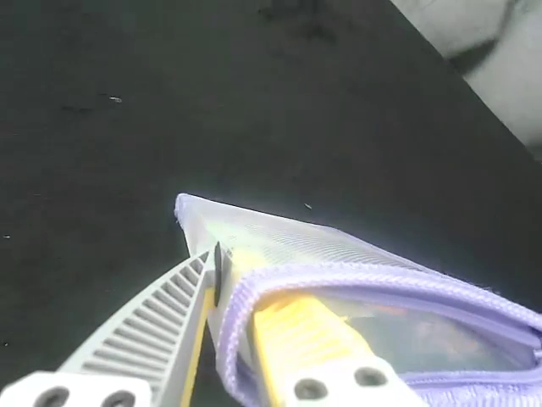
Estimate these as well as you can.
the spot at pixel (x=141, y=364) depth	85 mm
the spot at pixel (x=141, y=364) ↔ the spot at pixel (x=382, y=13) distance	483 mm
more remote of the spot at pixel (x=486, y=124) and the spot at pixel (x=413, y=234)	the spot at pixel (x=486, y=124)
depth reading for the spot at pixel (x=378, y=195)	350 mm
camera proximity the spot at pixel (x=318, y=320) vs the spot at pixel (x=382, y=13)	the spot at pixel (x=318, y=320)
